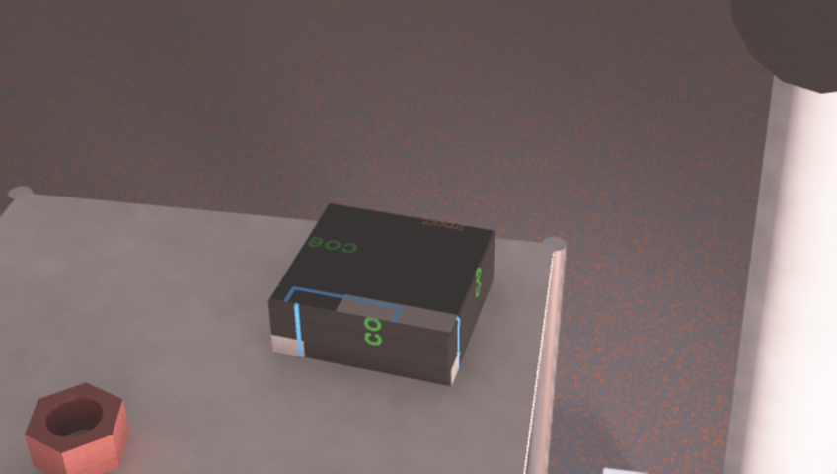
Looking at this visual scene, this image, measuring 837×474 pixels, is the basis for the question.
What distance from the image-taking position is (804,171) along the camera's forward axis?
22.06 inches

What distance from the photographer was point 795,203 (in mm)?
572

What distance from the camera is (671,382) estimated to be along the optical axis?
1397 mm

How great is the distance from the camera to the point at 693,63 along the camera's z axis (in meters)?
2.040

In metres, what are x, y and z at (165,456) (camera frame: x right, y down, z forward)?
(-0.095, 0.082, 0.445)

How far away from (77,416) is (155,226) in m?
0.135

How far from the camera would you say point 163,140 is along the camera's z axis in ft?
6.049

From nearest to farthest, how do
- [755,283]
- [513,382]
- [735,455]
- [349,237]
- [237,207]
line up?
[513,382] → [349,237] → [755,283] → [735,455] → [237,207]

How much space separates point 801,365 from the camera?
619 millimetres

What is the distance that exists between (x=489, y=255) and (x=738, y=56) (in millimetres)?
1670

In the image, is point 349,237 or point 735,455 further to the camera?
point 735,455

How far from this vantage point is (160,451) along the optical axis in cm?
44.7

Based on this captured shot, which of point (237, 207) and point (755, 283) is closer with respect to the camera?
point (755, 283)

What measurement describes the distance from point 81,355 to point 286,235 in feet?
0.375

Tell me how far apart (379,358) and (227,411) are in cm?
6.3

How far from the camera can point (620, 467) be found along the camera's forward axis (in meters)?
1.289

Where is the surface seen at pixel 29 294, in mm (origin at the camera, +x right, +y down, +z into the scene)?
(-172, 26, 524)
